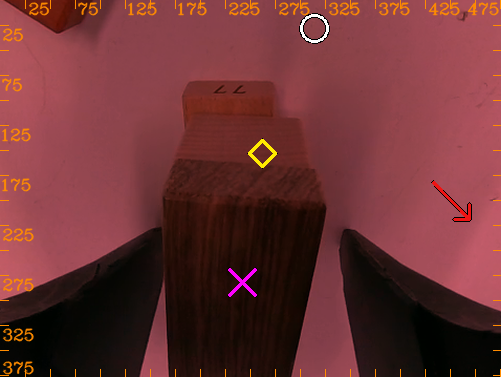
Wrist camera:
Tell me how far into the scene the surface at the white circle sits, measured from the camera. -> 11.2 cm
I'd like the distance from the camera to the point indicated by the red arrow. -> 14.4 cm
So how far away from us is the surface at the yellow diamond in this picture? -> 9.0 cm
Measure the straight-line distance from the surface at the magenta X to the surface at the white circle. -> 7.2 cm
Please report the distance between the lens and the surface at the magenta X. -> 8.4 cm
